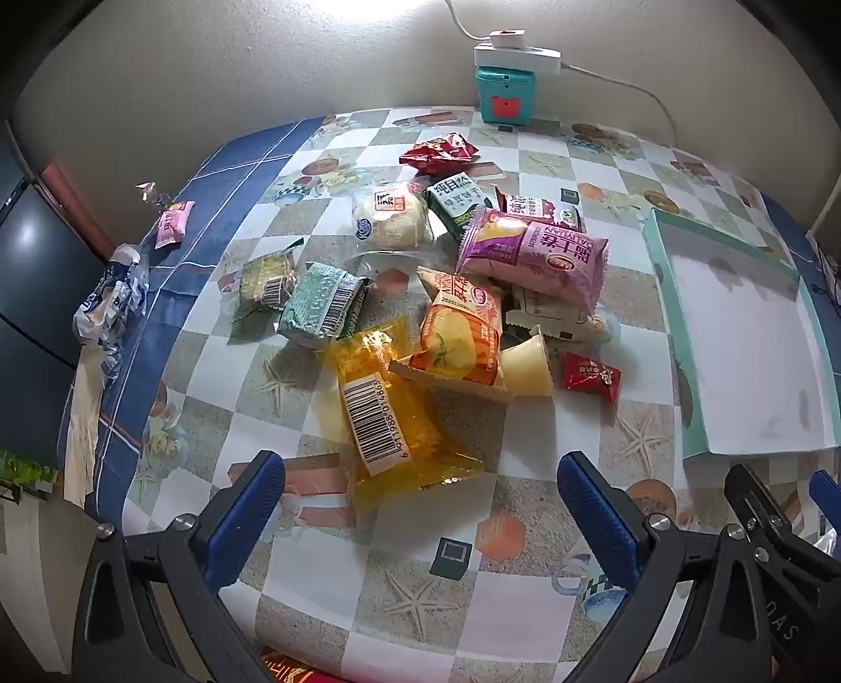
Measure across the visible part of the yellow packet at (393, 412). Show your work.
Real size ≈ 9.7 cm
Opposite edges: (365, 330), (419, 489)
Size in the image = √((419 − 365)² + (489 − 330)²) = 168 px
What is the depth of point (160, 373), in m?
0.248
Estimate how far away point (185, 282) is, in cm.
29.7
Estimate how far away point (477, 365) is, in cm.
16.8
